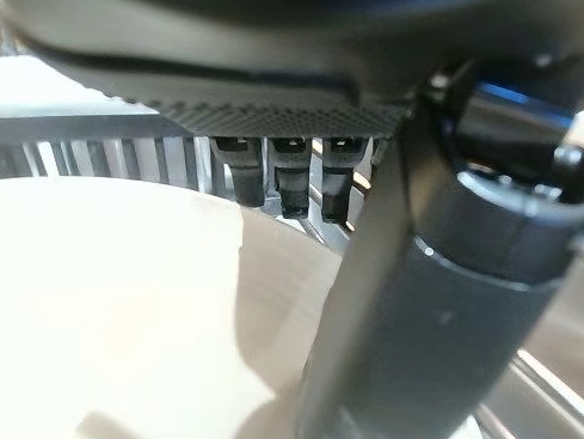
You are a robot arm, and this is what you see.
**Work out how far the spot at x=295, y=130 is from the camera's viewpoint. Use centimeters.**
Approximately 8 centimeters.

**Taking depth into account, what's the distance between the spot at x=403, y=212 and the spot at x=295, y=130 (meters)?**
Close to 0.03 meters.

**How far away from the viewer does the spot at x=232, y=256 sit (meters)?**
Approximately 0.14 meters.

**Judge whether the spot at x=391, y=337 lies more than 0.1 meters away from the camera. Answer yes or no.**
no

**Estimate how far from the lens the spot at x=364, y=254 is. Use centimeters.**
Its depth is about 6 centimeters.

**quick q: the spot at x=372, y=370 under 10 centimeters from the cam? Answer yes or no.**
yes

